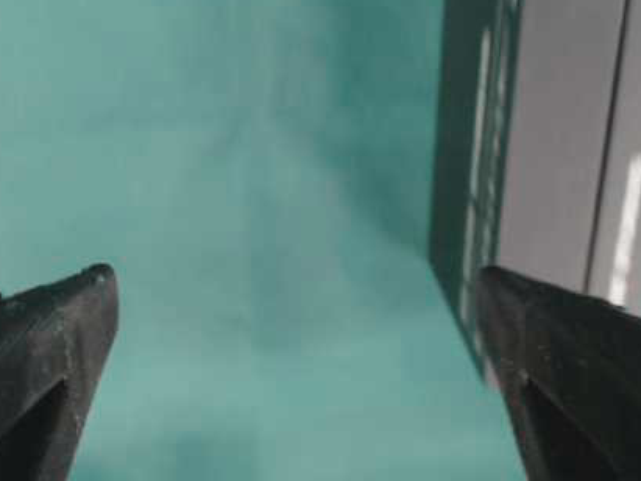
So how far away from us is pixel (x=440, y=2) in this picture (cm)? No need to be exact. 37 centimetres.
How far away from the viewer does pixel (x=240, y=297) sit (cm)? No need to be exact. Around 41 centimetres.
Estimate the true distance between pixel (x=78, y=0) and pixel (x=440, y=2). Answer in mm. 131 millimetres
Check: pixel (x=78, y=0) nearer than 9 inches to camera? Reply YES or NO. NO
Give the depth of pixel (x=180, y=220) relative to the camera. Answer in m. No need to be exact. It's roughly 0.39 metres from the lens.
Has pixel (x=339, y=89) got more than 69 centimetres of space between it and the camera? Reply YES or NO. NO
